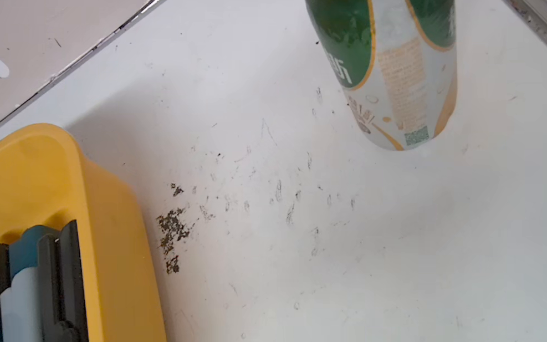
> What is the direct line distance between the point at (x=129, y=165) and the point at (x=395, y=90)? Give it in cm.
around 24.3 centimeters
> Depth-wise, the point at (x=395, y=90) or the point at (x=208, y=87): which comes first?
the point at (x=395, y=90)
> Can you tell how far the point at (x=443, y=91) is from the camera? Give it in cm.
around 19.2 centimeters
> The point at (x=129, y=165) is how far from the camera? Give it in cm.
around 34.4 centimeters
> I need the actual distance from the point at (x=508, y=216) to the point at (x=160, y=107), not the on-screen one. Give it in cm.
around 28.7 centimeters
> The point at (x=208, y=87) to the point at (x=443, y=91), how far? Give it in cm.
around 20.4 centimeters
